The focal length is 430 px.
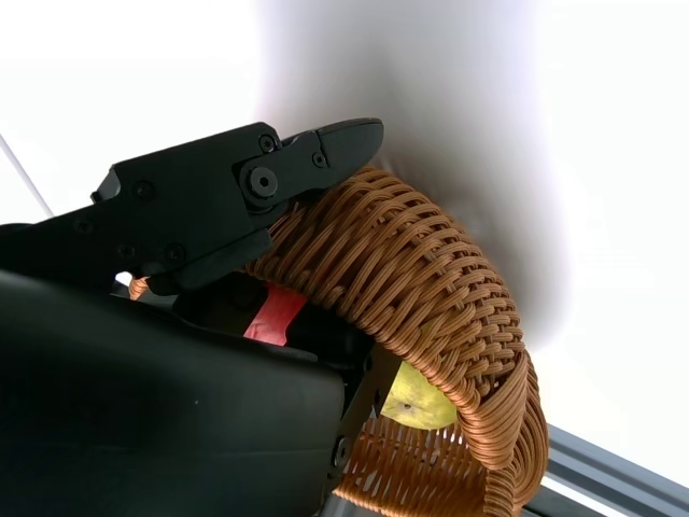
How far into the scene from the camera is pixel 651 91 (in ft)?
0.414

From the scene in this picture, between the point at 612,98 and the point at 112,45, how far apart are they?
0.703 feet

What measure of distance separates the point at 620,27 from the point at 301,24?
0.103 metres

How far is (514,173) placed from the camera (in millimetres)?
166

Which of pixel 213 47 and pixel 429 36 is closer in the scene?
pixel 429 36

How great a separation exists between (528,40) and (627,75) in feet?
0.102

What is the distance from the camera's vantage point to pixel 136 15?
0.184m

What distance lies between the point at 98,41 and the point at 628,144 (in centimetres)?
23.4

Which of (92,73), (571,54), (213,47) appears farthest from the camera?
(92,73)

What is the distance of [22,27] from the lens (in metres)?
0.219

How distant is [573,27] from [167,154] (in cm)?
11.8

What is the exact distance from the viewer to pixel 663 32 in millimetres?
116

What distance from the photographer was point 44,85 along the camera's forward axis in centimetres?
24.4

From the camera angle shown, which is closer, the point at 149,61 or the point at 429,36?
the point at 429,36

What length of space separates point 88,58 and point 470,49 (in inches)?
7.57

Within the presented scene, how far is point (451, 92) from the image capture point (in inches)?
5.93

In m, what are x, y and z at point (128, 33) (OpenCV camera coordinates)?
(-0.100, -0.104, 0.192)

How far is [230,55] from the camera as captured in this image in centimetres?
17.6

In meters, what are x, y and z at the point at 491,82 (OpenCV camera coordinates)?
(0.049, -0.060, 0.142)

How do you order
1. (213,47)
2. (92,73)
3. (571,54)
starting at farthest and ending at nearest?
(92,73) → (213,47) → (571,54)

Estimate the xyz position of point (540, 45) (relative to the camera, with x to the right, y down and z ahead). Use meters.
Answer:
(0.059, -0.066, 0.129)

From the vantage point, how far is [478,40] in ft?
0.441

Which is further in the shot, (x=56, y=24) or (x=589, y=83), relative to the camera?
(x=56, y=24)
